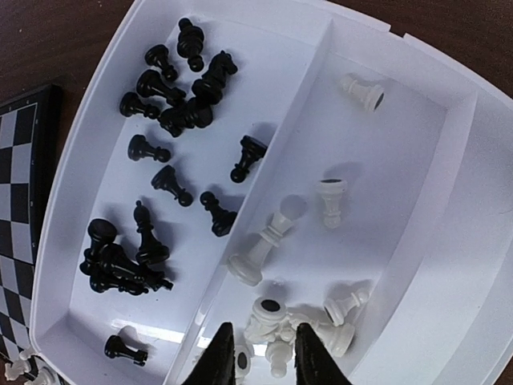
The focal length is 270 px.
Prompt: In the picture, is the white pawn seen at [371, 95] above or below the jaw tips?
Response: The white pawn seen at [371, 95] appears above the jaw tips in the picture.

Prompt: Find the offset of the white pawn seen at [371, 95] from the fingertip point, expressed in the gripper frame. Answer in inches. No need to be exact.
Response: Right by 2 inches / up by 3 inches / forward by 3 inches.

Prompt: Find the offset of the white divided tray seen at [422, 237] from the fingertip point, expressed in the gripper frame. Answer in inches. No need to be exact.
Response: Right by 3 inches / up by 1 inch / forward by 1 inch.

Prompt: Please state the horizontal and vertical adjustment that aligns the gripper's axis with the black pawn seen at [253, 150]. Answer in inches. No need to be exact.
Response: Left by 0 inches / up by 2 inches.

